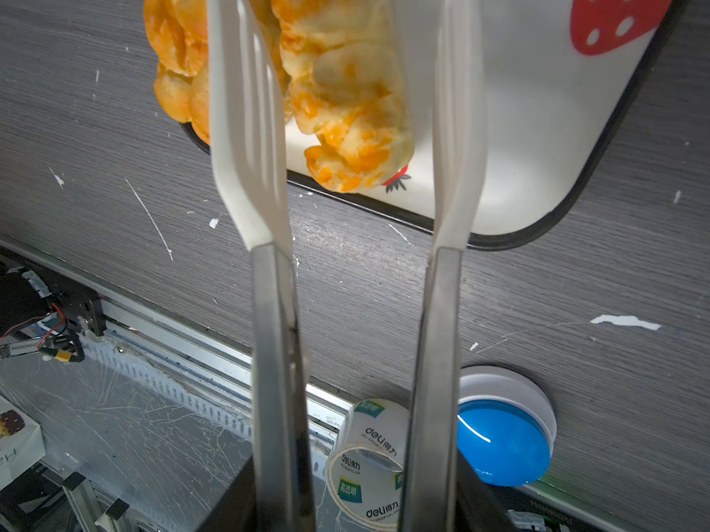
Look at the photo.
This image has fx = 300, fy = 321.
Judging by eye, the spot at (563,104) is 15.0 cm from the camera.
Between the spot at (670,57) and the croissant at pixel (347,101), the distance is 14.8 cm.
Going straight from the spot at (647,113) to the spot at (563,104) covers 3.8 cm.
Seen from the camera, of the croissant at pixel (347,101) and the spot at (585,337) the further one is the spot at (585,337).
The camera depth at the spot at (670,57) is 13.6 cm.
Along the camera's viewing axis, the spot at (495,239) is 17.4 cm out.
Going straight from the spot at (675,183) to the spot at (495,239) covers 8.8 cm.
